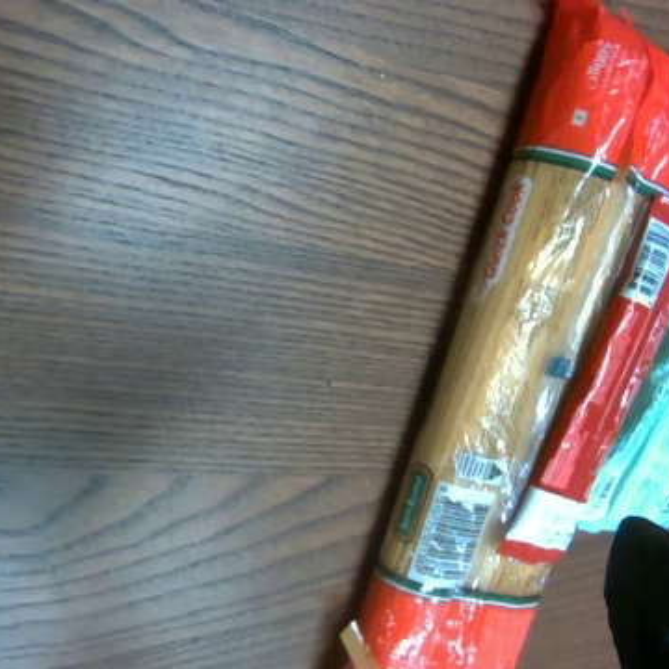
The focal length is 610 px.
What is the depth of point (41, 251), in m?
0.193
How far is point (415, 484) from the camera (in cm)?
25.1
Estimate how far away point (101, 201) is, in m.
0.196
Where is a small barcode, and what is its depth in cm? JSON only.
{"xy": [655, 259], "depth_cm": 23.5}
